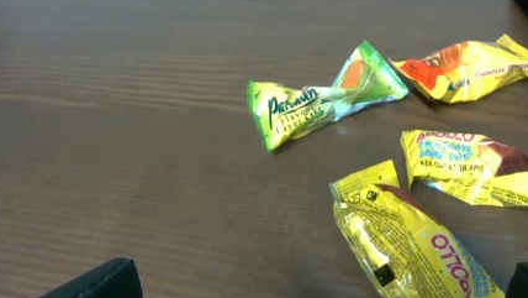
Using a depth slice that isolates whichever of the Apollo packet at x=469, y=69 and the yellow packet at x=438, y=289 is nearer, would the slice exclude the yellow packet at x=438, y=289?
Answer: no
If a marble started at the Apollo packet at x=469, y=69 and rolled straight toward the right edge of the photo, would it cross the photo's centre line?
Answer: no
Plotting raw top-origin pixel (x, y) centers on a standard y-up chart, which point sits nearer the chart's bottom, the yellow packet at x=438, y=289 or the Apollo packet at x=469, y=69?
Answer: the Apollo packet
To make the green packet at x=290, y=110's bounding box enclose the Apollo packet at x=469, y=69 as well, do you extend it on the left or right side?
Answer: right
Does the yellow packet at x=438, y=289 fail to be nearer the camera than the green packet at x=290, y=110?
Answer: no
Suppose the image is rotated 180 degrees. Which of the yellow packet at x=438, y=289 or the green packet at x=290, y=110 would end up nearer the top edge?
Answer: the yellow packet
